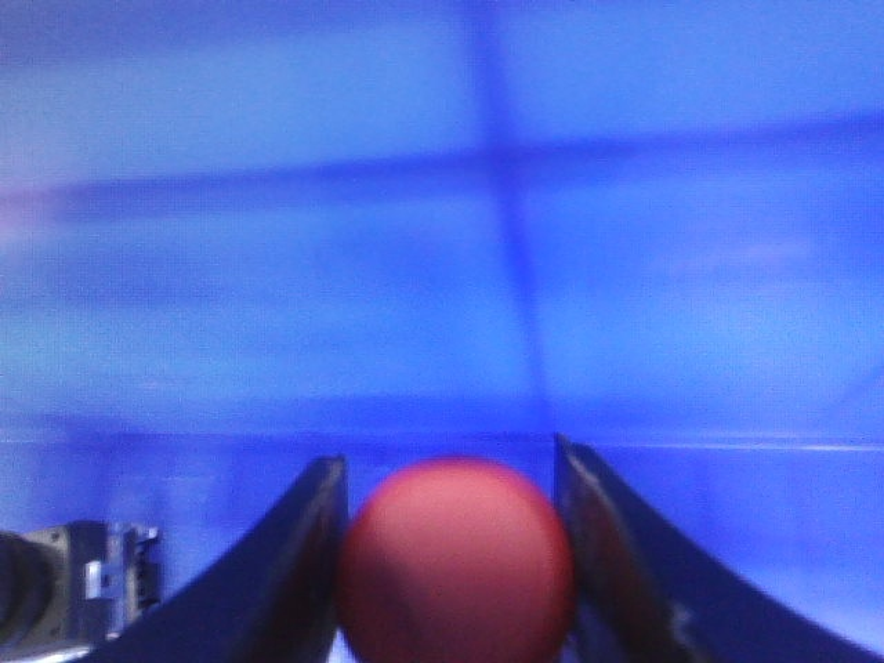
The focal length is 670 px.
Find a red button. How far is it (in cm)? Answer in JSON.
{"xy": [457, 560], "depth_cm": 9.5}
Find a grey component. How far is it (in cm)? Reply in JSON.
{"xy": [68, 579], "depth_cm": 14.8}
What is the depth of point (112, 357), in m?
0.121
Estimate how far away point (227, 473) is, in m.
0.176
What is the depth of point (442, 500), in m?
0.101
